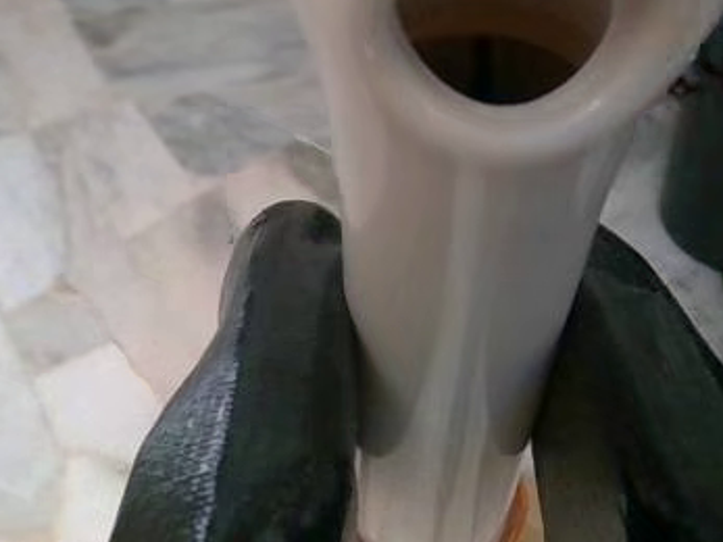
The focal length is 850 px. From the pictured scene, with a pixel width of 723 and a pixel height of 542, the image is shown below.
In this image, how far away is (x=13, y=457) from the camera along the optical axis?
36.53 inches

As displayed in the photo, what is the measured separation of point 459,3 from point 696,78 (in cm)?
100.8

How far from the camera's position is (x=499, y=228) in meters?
0.062

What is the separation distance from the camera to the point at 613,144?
2.41 inches

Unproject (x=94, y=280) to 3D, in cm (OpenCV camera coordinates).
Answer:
(-33.8, 1.1, 109.2)

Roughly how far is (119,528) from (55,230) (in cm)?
115.7

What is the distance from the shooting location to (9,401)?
97.2 cm

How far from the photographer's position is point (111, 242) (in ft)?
3.719

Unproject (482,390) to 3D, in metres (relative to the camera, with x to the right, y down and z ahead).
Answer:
(0.011, 0.011, 0.078)

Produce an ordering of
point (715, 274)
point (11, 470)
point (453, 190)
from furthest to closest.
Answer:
1. point (715, 274)
2. point (11, 470)
3. point (453, 190)

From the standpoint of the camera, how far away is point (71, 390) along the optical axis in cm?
98.2

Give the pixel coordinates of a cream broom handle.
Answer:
[503, 128]

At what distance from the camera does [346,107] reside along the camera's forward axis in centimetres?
6.0

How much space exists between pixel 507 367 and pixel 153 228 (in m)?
1.117

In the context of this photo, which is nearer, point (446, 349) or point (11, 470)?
point (446, 349)

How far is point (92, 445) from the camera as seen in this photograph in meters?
0.937

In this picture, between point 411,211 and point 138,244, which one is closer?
point 411,211

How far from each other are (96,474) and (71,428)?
2.62 inches
